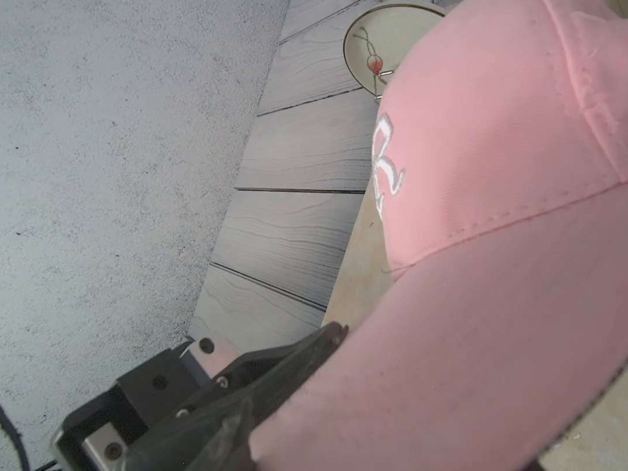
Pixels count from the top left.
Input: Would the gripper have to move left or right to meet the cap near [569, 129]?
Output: Pretty sure it's right.
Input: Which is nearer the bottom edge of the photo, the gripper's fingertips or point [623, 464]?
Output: Point [623, 464] is closer to the bottom edge than the gripper's fingertips.
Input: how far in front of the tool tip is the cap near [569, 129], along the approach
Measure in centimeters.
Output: Still 3.2cm.
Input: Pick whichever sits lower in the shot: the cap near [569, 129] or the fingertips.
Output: The fingertips are lower in the shot.
